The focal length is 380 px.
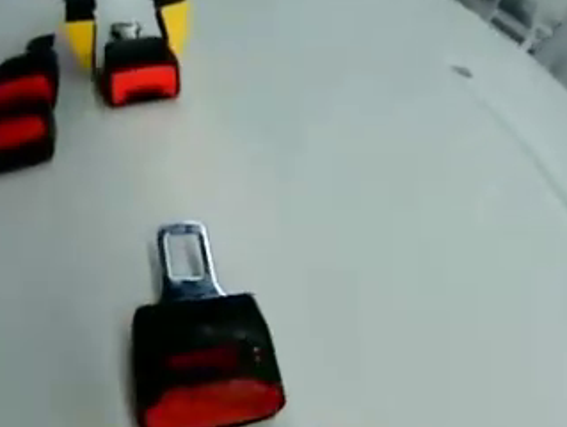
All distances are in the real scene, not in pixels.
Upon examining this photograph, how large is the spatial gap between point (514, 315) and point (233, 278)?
0.561ft

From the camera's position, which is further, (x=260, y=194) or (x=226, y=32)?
(x=226, y=32)

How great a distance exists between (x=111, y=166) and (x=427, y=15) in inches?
27.79

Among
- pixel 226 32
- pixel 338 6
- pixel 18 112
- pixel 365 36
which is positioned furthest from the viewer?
pixel 338 6

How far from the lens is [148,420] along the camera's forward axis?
10.0cm

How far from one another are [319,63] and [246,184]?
7.28 inches

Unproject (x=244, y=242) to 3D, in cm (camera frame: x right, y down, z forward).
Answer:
(-1.9, 1.4, 17.8)

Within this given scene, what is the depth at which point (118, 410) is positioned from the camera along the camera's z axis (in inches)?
4.50

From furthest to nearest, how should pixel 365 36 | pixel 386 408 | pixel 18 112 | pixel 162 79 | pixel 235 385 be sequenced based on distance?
pixel 365 36
pixel 162 79
pixel 18 112
pixel 386 408
pixel 235 385

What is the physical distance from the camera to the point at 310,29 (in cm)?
39.1

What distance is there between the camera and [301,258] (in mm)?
179

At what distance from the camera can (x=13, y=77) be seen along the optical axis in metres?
0.186

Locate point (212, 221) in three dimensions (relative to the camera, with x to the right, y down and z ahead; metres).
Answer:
(-0.035, 0.004, 0.182)

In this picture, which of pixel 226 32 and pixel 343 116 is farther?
pixel 226 32

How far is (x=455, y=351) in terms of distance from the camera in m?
0.167

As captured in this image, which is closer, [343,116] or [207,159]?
[207,159]

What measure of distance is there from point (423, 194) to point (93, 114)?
22.2 centimetres

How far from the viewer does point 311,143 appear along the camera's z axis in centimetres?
24.2

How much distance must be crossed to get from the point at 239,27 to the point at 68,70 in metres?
0.178

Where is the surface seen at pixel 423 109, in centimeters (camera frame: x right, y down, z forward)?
(13.2, -9.8, 32.2)

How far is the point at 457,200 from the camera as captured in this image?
24.5cm

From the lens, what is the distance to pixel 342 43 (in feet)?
1.251

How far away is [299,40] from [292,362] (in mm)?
323
